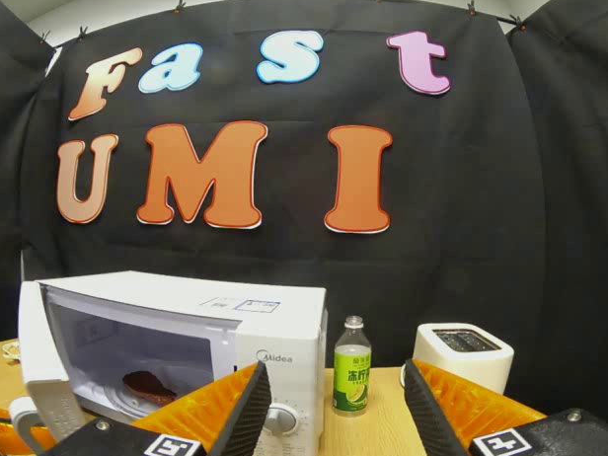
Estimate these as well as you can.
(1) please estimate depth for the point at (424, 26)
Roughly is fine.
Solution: ~31 in.
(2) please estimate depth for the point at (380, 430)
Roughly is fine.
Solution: ~16 in.
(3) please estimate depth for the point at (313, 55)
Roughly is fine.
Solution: ~31 in.
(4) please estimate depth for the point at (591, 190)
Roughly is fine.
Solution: ~21 in.
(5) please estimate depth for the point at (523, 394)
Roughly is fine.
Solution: ~25 in.
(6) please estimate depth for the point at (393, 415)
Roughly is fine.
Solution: ~18 in.
